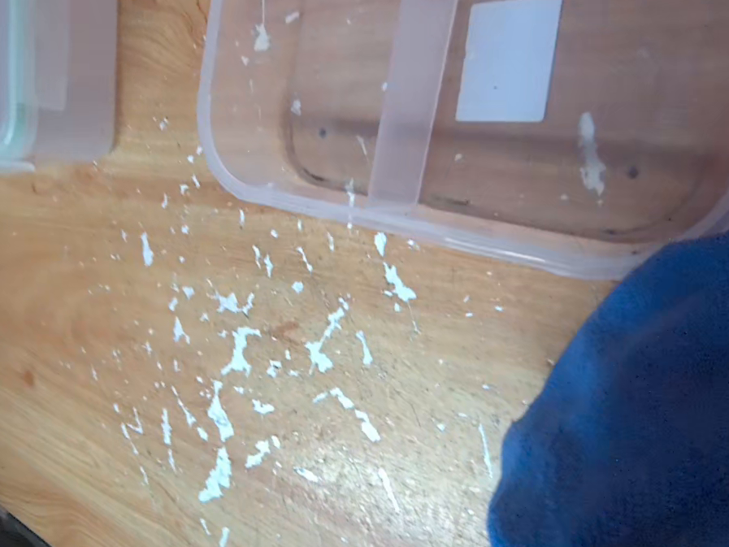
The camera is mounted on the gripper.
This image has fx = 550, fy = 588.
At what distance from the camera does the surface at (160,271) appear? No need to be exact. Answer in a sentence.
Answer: In this image, the depth of the surface at (160,271) is roughly 33 centimetres.
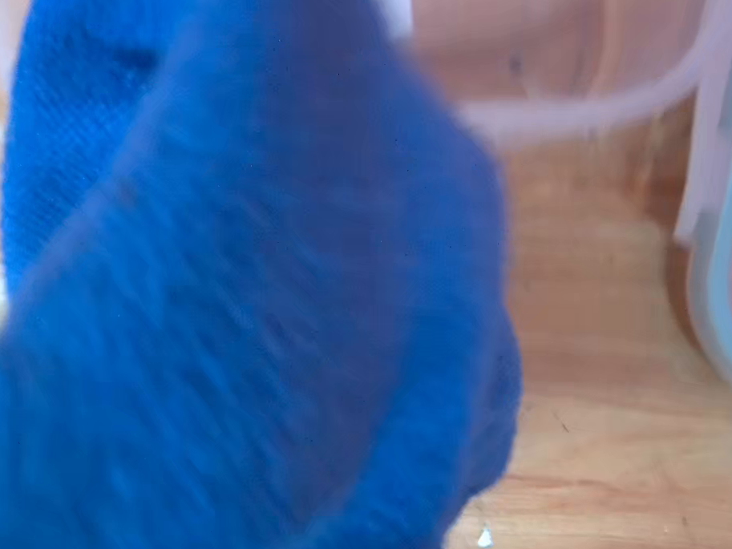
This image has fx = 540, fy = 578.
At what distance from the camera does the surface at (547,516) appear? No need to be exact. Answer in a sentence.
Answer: In this image, the depth of the surface at (547,516) is roughly 21 centimetres.
